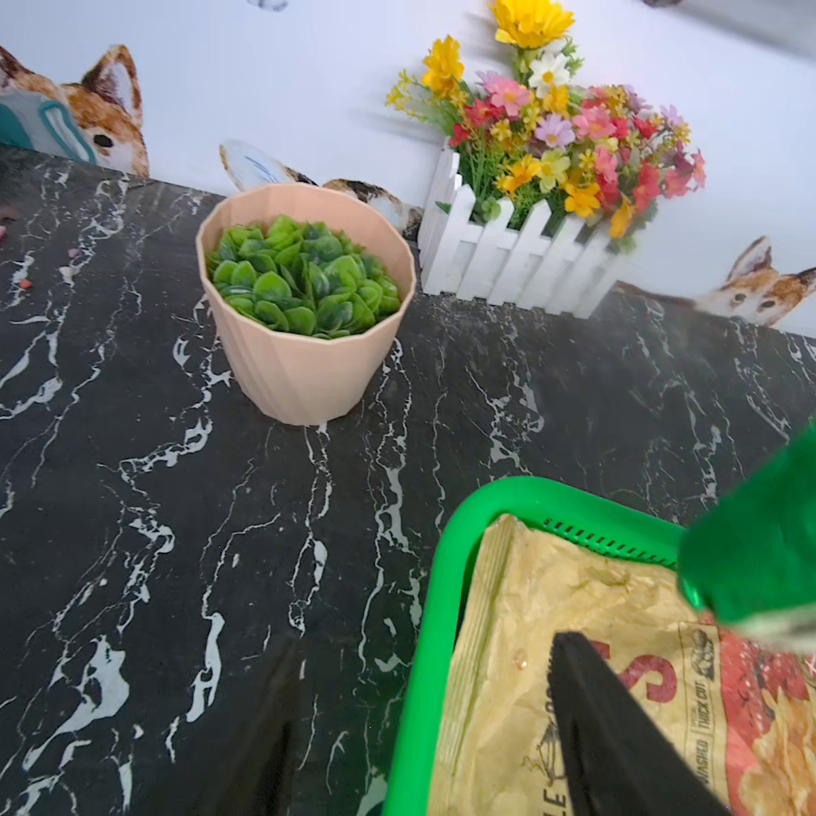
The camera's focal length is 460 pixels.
How far do you have to raise or lower the gripper, in its own frame, to point straight at the tan chip bag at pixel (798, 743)?
It's 7.3 in down.
What is the distance between the camera and the tan chip bag?
It's roughly 10.0 in from the lens.
how far forward must the claw go to be level with the green basket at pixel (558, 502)
6.3 in or so.
You're trying to reach the green basket. Move left or right?
My answer: right.
